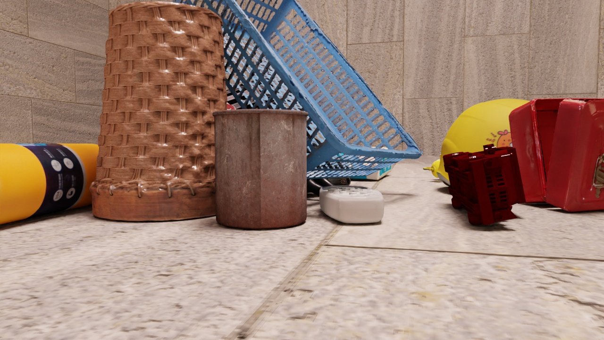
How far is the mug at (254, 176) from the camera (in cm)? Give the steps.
Edges: (259, 108), (259, 229)
Actual size ≈ 11.9 cm
Apparent size = 229 − 108 = 121 px
Focal length ≈ 430 px
Depth = focal length × actual size ÷ apparent size = 430 × 11.9 ÷ 121 = 42.3 cm
